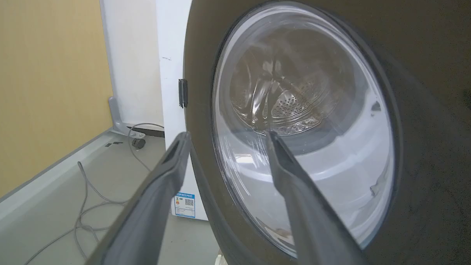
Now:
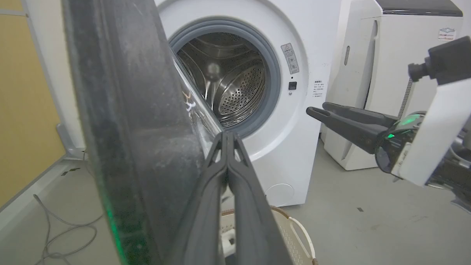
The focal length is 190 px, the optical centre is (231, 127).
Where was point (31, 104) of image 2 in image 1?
[90, 74]
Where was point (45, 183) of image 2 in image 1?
[90, 151]
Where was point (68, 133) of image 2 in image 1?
[118, 107]
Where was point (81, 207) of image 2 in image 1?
[118, 183]
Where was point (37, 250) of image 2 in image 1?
[71, 217]
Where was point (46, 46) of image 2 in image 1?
[112, 20]
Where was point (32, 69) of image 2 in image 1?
[95, 41]
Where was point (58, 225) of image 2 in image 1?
[94, 196]
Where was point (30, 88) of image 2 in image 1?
[91, 58]
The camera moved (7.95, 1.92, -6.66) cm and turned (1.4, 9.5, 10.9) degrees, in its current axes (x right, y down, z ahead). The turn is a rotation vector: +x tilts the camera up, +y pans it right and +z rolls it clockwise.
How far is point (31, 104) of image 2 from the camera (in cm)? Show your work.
In image 1: (90, 74)
Lens distortion: too large to triangulate
Depth ≈ 81.0 cm
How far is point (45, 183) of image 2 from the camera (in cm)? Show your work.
In image 1: (90, 151)
Lens distortion: too large to triangulate
Depth ≈ 89.1 cm
